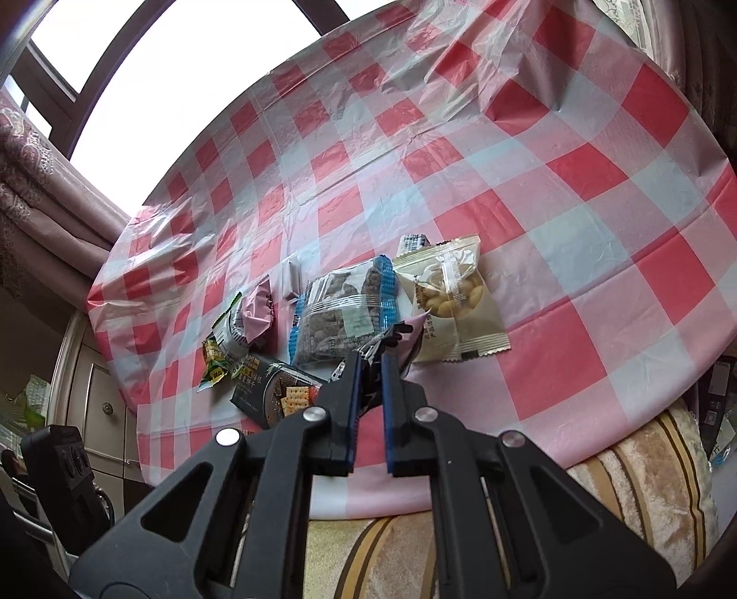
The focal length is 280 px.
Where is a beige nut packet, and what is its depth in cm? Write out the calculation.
Pixel: (443, 284)
Endpoints: (412, 312), (489, 292)
Apparent size = √((489 - 412)² + (312 - 292)²) = 80 px
Real size ≈ 4.9 cm
Depth = focal length × real size / apparent size = 280 × 4.9 / 80 = 17.1 cm
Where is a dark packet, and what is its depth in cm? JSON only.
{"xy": [262, 381], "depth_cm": 21.2}
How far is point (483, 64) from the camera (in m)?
0.231
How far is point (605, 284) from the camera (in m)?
0.130
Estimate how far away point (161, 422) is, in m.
0.301
